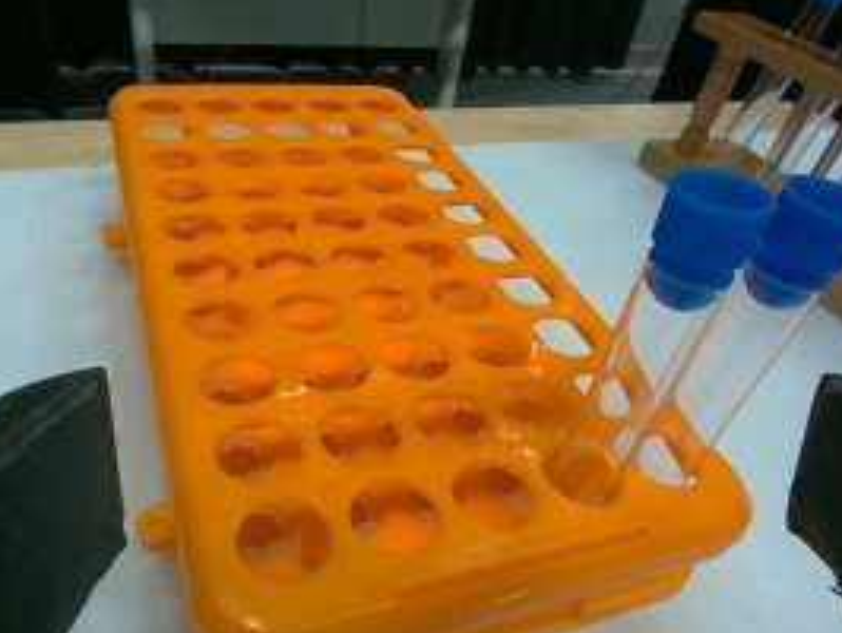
Is there more horizontal room between the blue cap at (x=716, y=207) and the right edge of the photo than between it and the left edge?
no
To centre the blue cap at (x=716, y=207) in the photo, should the camera be panned right or left?
right
